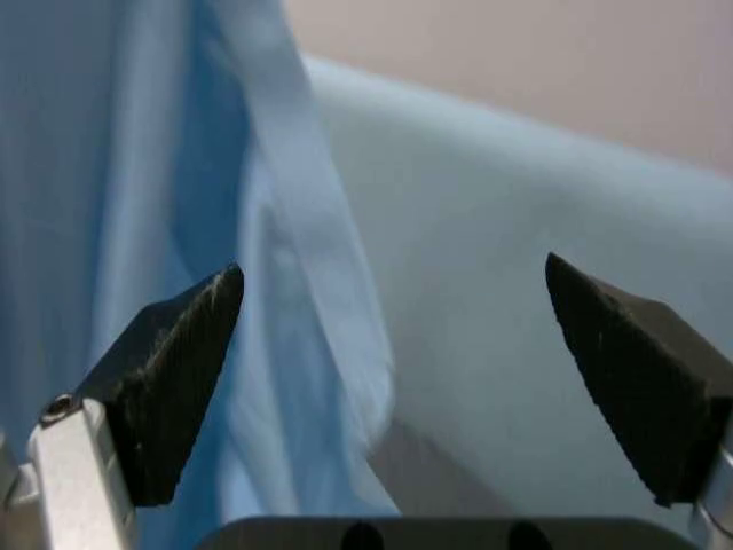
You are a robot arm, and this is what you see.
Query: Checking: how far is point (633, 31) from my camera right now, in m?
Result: 0.459 m
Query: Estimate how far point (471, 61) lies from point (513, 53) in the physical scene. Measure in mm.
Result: 65 mm
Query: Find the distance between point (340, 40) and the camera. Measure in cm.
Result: 70.8 cm
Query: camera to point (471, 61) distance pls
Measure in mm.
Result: 585 mm
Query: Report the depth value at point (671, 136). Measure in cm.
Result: 45.6 cm
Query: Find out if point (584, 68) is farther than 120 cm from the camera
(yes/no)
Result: no
